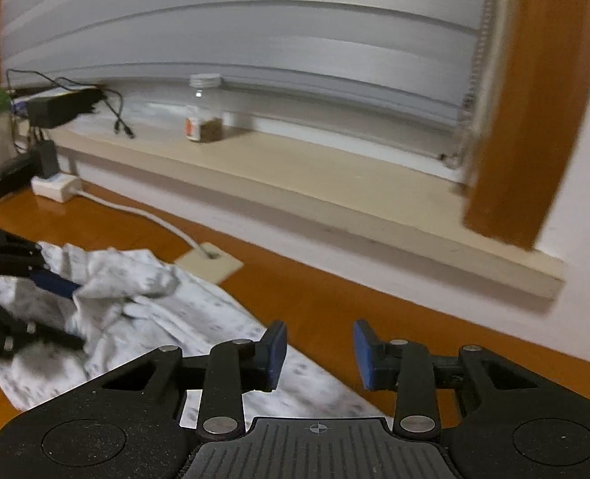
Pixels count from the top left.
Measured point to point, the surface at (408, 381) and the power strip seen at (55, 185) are 0.631m apart.
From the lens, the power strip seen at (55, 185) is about 0.486m away.
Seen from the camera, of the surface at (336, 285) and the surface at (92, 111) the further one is the surface at (92, 111).
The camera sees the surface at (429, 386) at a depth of 0.068m.
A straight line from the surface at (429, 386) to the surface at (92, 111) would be 0.719m long.
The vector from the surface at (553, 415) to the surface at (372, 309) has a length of 0.302m.
